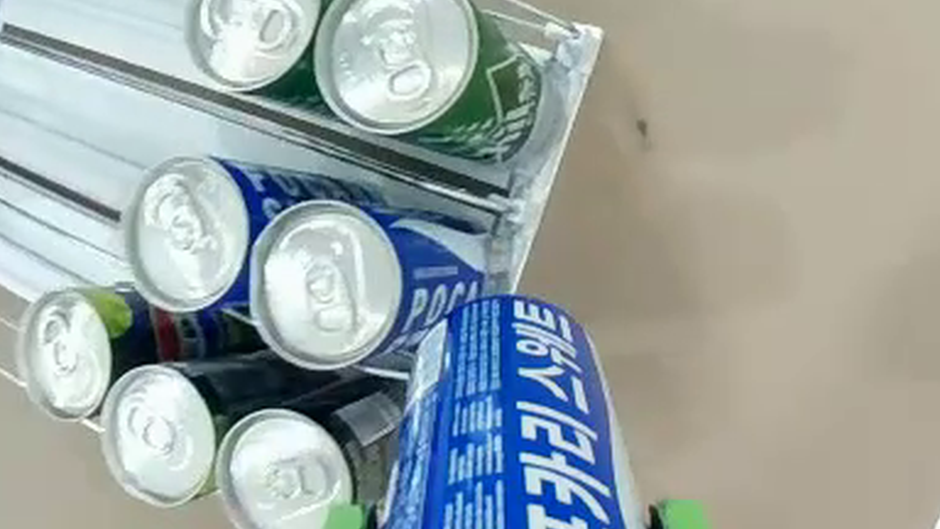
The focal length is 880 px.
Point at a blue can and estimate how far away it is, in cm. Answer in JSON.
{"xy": [351, 277], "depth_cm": 26.4}
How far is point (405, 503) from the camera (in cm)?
14.0
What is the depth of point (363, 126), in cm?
26.1
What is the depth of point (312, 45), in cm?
27.0
